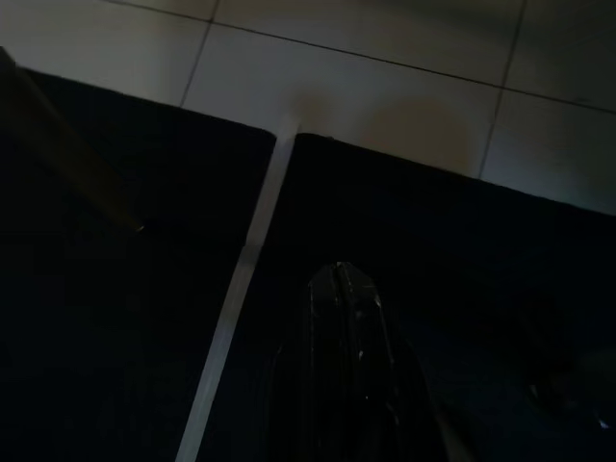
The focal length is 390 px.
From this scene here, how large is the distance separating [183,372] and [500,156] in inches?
26.87

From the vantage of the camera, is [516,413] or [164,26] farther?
[164,26]

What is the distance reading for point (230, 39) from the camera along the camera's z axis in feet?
2.539

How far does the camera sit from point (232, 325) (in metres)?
0.674

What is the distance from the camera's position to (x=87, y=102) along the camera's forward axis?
772 millimetres

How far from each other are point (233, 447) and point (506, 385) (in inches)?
18.20

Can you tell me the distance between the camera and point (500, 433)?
617 millimetres

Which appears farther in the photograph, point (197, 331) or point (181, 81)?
point (181, 81)

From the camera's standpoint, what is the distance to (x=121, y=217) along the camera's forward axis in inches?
25.89

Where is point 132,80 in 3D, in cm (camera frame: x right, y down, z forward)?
(-36.5, -30.4, 78.0)

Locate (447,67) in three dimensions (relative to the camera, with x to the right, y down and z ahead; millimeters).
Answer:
(257, -309, 734)

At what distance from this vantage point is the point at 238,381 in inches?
25.89

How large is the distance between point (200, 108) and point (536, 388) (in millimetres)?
775

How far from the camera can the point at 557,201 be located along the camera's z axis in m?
0.680

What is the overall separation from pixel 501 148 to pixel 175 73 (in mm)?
645

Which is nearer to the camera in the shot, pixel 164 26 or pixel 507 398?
pixel 507 398

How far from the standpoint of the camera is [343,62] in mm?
747

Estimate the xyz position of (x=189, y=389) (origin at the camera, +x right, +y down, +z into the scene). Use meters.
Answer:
(-0.211, 0.274, 0.661)

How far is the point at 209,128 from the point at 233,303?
33.7cm

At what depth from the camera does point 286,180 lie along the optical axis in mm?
712

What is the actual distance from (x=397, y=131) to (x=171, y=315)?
529 millimetres
